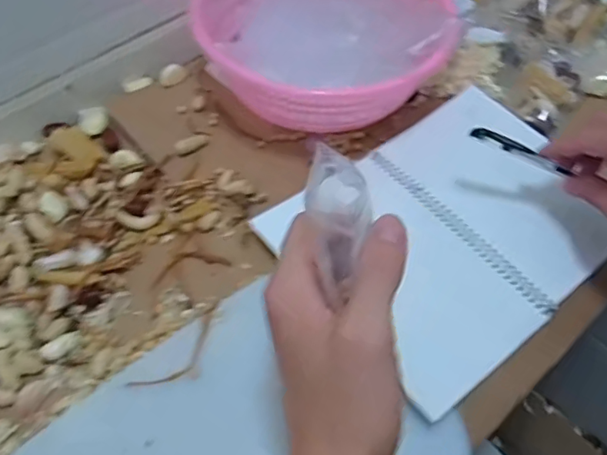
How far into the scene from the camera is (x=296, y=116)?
1.651 feet

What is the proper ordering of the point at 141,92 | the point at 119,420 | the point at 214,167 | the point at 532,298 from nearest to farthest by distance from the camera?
the point at 119,420 < the point at 532,298 < the point at 214,167 < the point at 141,92

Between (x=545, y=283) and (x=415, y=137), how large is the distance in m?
0.18

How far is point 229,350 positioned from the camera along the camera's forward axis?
41.0cm

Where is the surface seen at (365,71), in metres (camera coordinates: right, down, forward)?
(0.057, -0.144, 0.501)

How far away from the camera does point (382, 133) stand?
55.2cm

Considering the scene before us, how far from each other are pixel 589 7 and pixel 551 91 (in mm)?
105

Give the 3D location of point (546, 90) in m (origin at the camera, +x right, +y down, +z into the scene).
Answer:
(0.249, -0.141, 0.559)

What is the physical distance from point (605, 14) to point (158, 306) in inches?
21.55

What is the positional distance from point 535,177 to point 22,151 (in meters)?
0.49

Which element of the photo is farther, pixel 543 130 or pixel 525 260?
pixel 543 130

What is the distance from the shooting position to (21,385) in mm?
400

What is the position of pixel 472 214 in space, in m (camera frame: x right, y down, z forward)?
(0.148, -0.011, 0.478)

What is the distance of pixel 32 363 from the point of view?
41.0cm

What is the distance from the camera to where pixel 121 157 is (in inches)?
20.49

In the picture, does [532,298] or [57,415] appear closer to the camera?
[57,415]

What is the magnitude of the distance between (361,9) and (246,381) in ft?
1.20

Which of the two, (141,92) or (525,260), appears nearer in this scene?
(525,260)

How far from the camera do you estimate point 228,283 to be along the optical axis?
1.479 feet

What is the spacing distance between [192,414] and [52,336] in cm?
13.2

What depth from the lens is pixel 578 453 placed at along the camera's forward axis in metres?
1.13

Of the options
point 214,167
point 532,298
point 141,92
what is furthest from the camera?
point 141,92

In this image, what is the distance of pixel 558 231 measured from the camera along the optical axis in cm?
46.8
